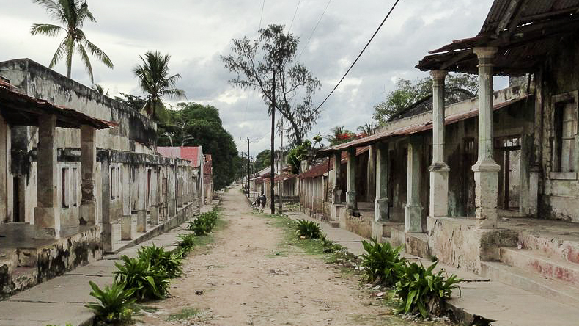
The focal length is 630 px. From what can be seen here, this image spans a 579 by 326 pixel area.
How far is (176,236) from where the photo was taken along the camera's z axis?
20590mm

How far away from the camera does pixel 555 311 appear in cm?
701

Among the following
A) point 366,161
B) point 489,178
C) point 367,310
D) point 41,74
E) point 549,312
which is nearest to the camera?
point 549,312

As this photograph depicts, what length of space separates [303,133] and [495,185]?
33.5m

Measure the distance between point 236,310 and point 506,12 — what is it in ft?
19.1

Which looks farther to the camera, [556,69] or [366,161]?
[366,161]

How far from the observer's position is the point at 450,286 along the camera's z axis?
802 cm

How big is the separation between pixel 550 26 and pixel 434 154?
3.07 m

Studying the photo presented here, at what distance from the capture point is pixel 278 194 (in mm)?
56690

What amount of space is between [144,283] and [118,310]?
1599mm

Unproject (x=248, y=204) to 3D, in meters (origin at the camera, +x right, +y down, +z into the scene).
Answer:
(-3.52, 3.48, 52.74)

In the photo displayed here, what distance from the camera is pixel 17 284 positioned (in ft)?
27.1

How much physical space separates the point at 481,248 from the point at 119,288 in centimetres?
553

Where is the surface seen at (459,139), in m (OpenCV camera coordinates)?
(4.18, -0.57, 16.36)

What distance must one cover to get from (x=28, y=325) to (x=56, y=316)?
21.3 inches

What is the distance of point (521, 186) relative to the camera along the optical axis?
13.0 m

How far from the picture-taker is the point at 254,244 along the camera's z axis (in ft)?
58.1

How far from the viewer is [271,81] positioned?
39879mm

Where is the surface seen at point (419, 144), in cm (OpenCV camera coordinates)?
(289, -40, 1469)

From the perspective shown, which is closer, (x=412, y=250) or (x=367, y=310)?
(x=367, y=310)

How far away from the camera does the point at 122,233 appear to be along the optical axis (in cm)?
1701

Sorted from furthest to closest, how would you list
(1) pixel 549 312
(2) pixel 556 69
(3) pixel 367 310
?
(2) pixel 556 69
(3) pixel 367 310
(1) pixel 549 312

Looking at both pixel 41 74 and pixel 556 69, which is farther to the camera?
pixel 41 74
